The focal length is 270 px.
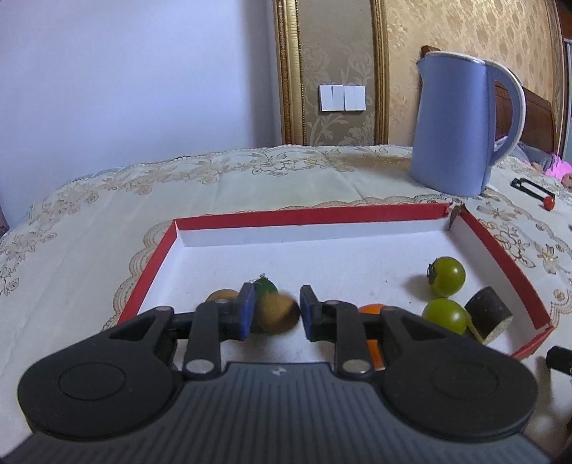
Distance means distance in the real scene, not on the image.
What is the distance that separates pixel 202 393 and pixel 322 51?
881 millimetres

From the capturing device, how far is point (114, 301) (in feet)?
0.669

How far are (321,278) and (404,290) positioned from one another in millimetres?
73

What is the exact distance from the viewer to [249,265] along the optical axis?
239mm

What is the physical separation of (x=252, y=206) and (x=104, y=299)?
8.47 inches

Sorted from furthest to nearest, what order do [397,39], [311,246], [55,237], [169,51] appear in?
[397,39] → [169,51] → [55,237] → [311,246]

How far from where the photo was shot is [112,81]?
25.23 inches

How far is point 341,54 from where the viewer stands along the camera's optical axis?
28.00 inches

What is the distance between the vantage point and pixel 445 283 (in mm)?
175

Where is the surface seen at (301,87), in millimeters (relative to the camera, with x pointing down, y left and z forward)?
(-418, -67, 729)

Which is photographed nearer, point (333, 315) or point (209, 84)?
point (333, 315)

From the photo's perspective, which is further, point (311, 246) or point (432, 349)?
point (311, 246)

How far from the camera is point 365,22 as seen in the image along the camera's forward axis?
26.25 inches

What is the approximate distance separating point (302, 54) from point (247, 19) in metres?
0.227

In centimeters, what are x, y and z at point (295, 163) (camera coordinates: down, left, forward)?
(-11.5, -2.9, 48.3)

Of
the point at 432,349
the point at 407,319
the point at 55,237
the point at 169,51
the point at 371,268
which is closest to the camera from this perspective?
the point at 432,349

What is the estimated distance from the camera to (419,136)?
1.245ft

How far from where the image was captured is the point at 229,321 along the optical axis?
0.306 feet

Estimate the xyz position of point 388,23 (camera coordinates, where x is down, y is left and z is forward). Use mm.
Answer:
(-759, -410, 719)

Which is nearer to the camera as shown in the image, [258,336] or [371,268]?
[258,336]

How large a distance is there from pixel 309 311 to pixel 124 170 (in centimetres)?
60.0

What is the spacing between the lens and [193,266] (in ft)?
0.795

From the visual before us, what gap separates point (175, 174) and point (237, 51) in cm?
51.5
